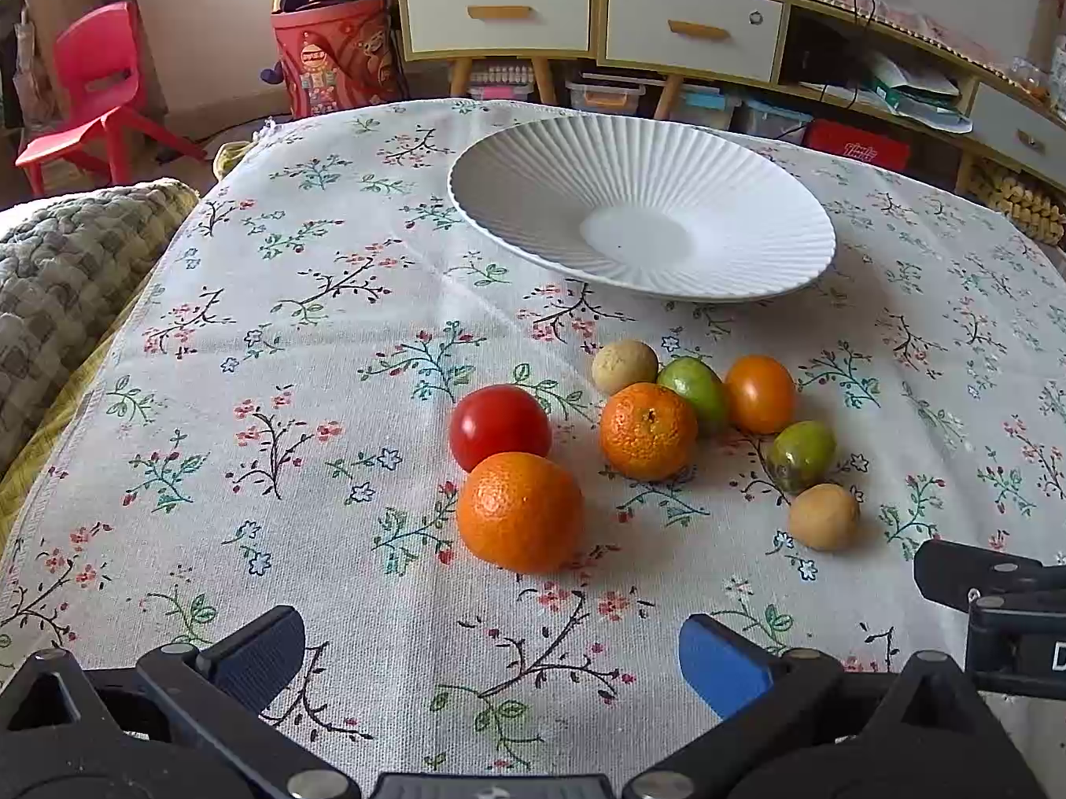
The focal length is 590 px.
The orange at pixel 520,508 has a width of 39mm.
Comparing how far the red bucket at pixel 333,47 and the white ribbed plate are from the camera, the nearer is the white ribbed plate.
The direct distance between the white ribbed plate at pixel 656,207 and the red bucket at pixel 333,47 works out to 1045mm.
